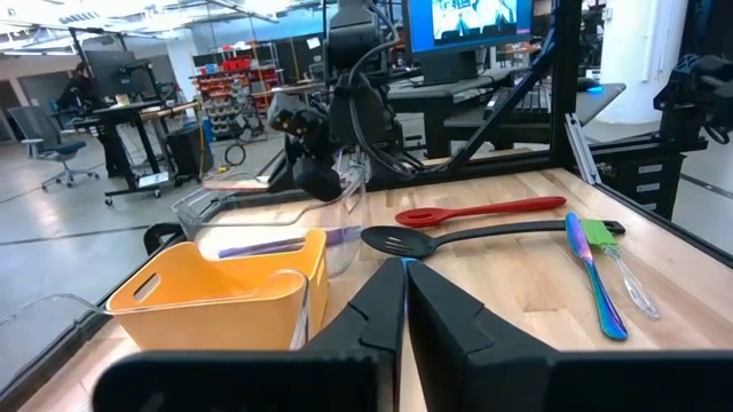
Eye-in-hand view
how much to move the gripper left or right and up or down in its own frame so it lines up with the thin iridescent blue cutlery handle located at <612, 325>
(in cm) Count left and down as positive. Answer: [-21, 16]
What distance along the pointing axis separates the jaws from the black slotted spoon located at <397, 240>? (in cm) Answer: 37
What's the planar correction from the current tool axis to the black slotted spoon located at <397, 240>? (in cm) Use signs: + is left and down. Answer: [-3, 16]
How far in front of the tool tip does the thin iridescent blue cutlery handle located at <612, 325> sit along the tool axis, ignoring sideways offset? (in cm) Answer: 18
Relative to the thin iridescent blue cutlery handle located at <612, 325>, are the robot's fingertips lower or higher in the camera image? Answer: higher
